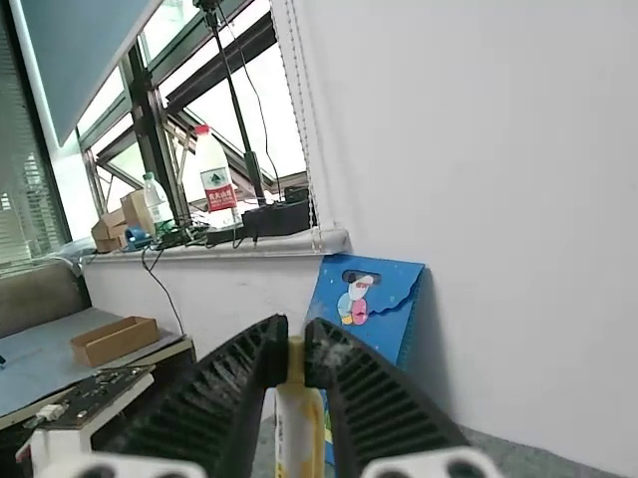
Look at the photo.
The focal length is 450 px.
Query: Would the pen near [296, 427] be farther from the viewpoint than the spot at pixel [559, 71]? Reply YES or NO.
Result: NO
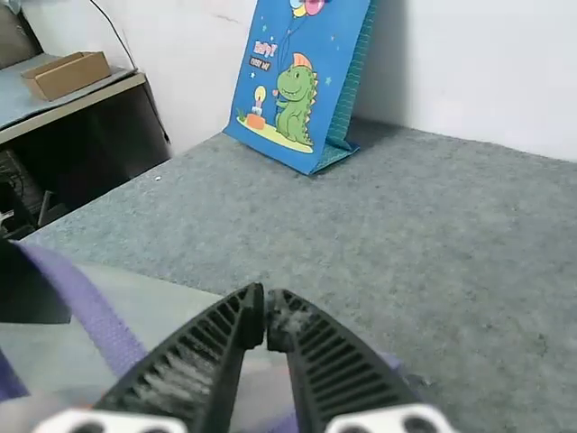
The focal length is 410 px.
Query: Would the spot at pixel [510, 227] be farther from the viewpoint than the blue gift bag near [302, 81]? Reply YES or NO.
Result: NO
